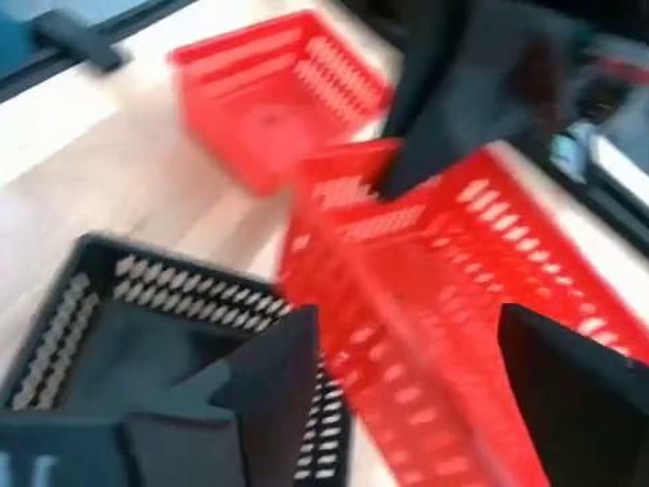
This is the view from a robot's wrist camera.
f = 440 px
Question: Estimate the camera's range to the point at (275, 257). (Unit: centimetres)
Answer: 32 cm from the camera.

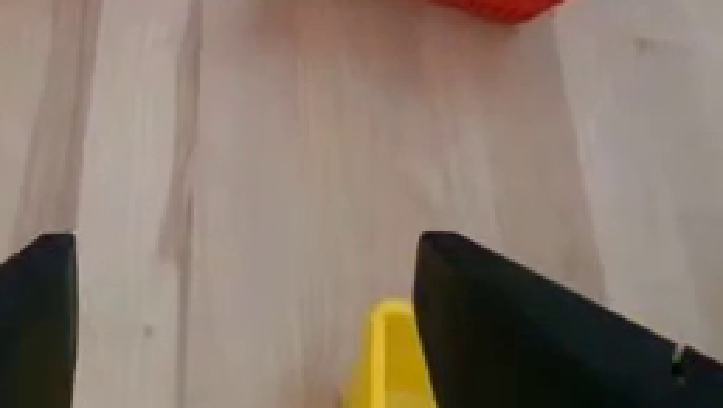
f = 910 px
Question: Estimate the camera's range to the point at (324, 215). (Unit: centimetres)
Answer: 39 cm from the camera.

